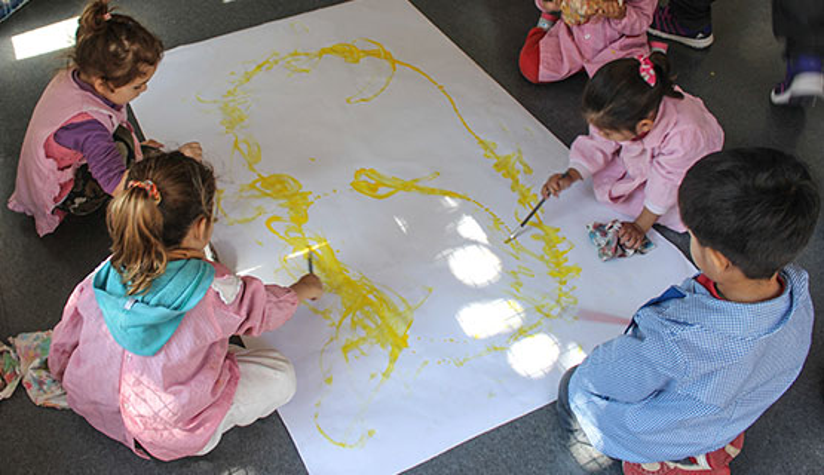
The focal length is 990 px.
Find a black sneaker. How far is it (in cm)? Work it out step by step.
Pixel: (799, 82)
Edges: (780, 104), (820, 58)
Apparent size = sqrt((820 - 780)**2 + (104 - 58)**2) = 61 px
Actual size ~ 16.9 cm
Distance from the camera = focal length * actual size / apparent size = 990 * 16.9 / 61 = 274.3 cm
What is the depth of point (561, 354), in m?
2.351
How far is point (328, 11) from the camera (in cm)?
318.9
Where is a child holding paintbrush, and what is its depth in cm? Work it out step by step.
Pixel: (639, 143)
Edges: (624, 245), (652, 54)
Apparent size = sqrt((652 - 624)**2 + (245 - 54)**2) = 193 px
Actual size ~ 47.4 cm
Distance from the camera = focal length * actual size / apparent size = 990 * 47.4 / 193 = 243.1 cm
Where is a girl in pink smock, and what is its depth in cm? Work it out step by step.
Pixel: (171, 324)
Edges: (162, 155), (177, 457)
Apparent size = sqrt((177 - 162)**2 + (457 - 155)**2) = 302 px
Actual size ~ 63.0 cm
Distance from the camera = focal length * actual size / apparent size = 990 * 63.0 / 302 = 206.5 cm
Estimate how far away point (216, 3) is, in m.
3.235
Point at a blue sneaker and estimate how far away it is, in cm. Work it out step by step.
Pixel: (679, 31)
Edges: (652, 20), (711, 42)
Apparent size = sqrt((711 - 652)**2 + (42 - 20)**2) = 63 px
Actual size ~ 20.3 cm
Distance from the camera = focal length * actual size / apparent size = 990 * 20.3 / 63 = 319.0 cm
